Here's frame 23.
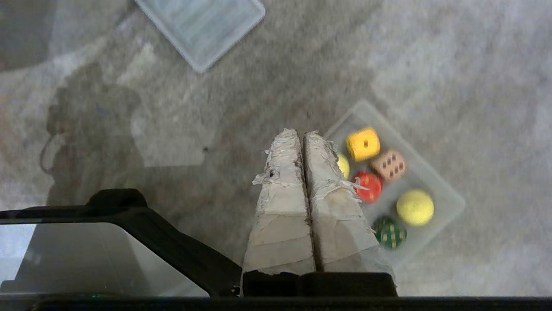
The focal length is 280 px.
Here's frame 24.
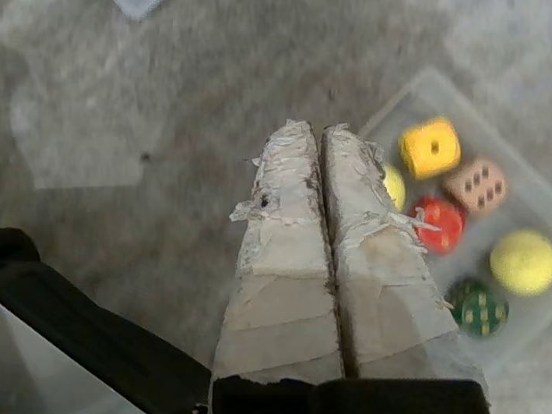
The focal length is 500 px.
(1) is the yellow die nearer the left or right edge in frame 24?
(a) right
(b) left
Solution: a
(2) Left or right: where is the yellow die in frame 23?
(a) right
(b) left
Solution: a
